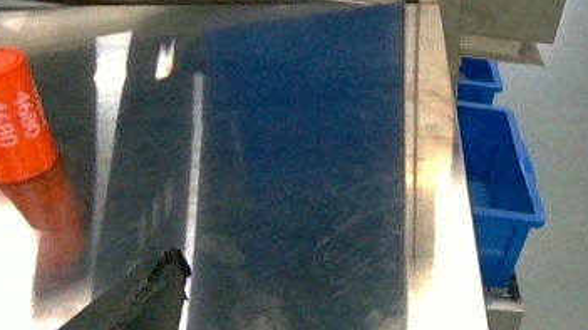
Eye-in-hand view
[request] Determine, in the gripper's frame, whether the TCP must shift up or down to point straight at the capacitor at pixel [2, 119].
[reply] down
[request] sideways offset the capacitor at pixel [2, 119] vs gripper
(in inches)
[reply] left by 10.7
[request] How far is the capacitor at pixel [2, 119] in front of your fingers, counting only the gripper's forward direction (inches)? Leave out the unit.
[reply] 11.9
